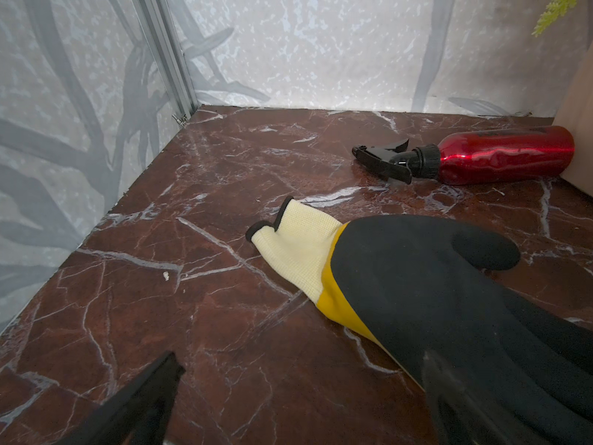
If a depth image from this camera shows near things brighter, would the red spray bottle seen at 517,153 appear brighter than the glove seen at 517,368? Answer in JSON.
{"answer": "no"}

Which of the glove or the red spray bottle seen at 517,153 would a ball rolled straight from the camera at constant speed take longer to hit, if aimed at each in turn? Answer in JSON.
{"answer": "the red spray bottle"}

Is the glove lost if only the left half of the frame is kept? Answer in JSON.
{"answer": "yes"}

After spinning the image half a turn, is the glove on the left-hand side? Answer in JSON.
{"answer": "yes"}

